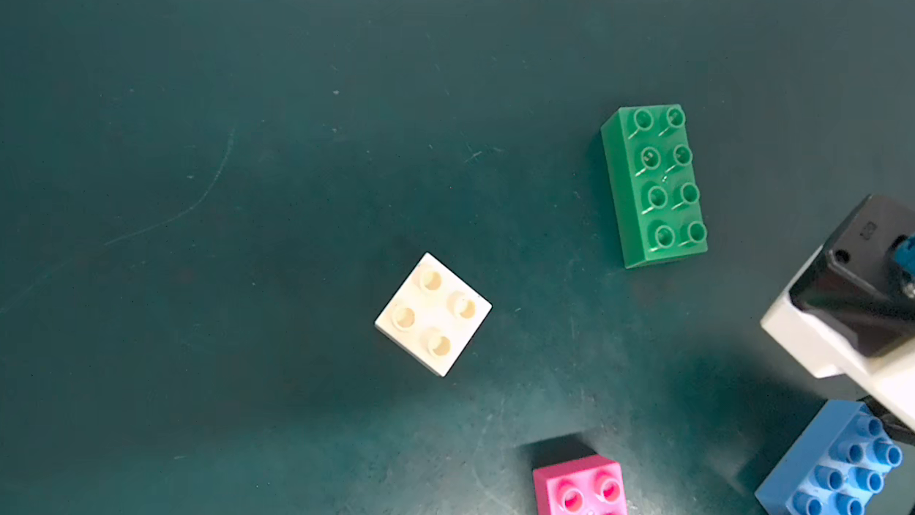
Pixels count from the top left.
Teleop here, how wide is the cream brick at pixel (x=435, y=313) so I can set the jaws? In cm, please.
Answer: 3.1
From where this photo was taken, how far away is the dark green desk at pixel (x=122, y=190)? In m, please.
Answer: 0.175
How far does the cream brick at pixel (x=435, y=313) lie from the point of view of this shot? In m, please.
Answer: 0.184
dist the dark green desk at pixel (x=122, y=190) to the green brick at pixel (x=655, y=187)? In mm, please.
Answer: 202
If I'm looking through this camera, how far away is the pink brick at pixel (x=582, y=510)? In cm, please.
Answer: 18.9
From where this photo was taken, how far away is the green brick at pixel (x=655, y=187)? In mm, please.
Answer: 207
